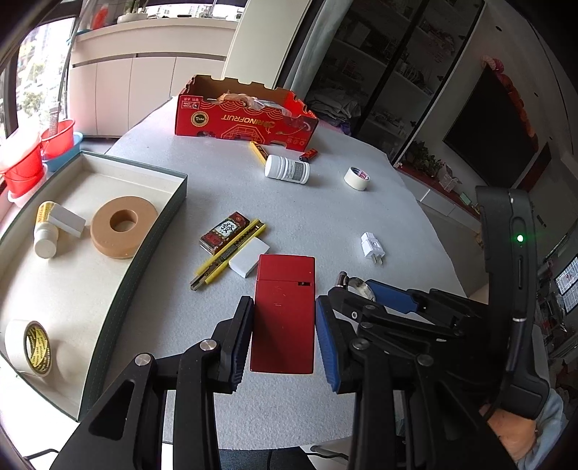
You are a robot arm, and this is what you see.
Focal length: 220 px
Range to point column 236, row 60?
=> Approximately 74.2 cm.
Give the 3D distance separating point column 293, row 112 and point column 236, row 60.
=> My estimate is 59.9 cm.
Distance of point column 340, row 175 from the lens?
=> Looks like 46.3 cm.
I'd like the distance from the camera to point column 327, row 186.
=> I'd say 41.1 cm.
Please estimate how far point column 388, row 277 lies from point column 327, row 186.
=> ~20.4 cm
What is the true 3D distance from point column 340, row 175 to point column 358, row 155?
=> Just about 20.3 cm.
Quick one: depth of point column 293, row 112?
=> The depth is 52.0 cm.
